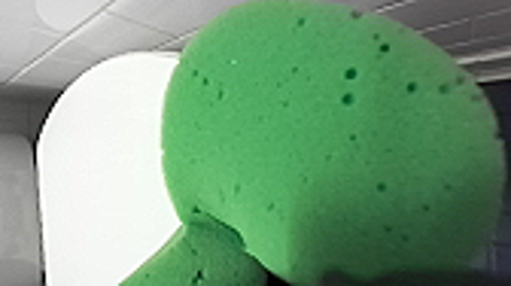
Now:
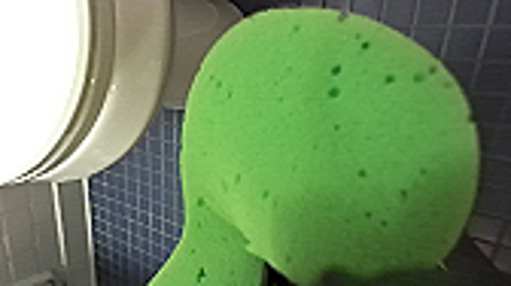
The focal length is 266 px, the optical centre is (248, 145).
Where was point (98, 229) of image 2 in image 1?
out of view
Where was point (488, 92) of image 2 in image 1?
out of view
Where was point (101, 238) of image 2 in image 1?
out of view
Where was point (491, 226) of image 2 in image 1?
out of view
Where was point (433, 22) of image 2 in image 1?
out of view
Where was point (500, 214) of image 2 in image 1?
out of view
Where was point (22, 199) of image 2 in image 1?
out of view
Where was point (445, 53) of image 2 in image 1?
out of view
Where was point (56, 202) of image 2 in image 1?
out of view
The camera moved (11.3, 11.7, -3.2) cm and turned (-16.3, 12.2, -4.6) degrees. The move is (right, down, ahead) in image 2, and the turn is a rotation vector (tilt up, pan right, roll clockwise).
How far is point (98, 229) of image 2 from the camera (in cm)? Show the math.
Match in image 1: out of view, so can't triangulate
Depth ~ 101.9 cm
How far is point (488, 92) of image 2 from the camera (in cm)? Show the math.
Match in image 1: out of view, so can't triangulate
Depth ~ 43.6 cm
